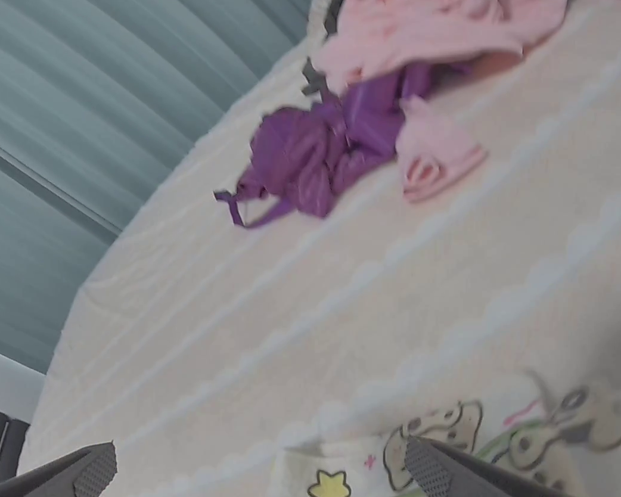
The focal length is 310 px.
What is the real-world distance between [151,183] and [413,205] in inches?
55.92

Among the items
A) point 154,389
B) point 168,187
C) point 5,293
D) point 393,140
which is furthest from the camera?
point 5,293

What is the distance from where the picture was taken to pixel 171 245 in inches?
21.99

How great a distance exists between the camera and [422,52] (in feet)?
0.833

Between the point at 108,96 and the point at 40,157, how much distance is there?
44.9 cm

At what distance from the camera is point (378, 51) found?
28.0 cm

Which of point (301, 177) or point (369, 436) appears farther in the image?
point (301, 177)

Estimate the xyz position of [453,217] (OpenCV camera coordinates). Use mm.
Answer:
(97, -22, 205)

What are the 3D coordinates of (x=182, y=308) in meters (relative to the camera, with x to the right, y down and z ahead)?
(-0.164, 0.076, 0.368)

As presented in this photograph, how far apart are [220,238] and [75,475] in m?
0.381

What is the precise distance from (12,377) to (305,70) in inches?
104.26

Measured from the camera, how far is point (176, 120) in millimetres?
1250

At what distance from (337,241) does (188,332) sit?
0.199 m

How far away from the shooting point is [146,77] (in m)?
1.115

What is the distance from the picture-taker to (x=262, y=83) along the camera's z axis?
90.8 centimetres

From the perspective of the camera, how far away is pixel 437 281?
0.184m

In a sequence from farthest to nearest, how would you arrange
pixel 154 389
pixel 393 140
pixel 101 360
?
pixel 101 360
pixel 154 389
pixel 393 140

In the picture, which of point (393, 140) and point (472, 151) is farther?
point (393, 140)

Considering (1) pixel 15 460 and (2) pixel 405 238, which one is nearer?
(2) pixel 405 238

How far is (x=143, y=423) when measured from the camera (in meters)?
0.272

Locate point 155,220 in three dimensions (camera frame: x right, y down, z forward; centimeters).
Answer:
(-42.7, -8.8, 79.4)

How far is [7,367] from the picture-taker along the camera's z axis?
57.62 inches

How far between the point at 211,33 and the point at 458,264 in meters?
1.387
